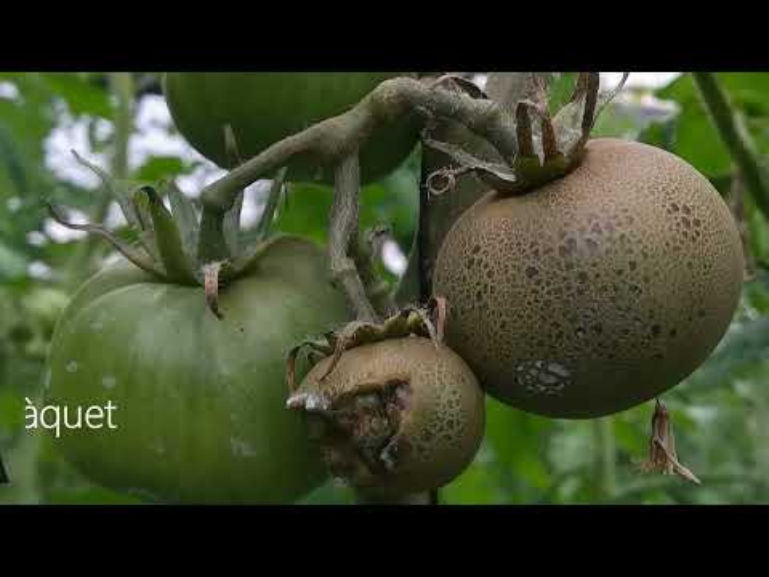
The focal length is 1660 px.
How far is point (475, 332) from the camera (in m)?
0.35
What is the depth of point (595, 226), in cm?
33.8
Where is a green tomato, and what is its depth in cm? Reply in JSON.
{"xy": [191, 382], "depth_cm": 37.8}
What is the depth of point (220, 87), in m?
0.44
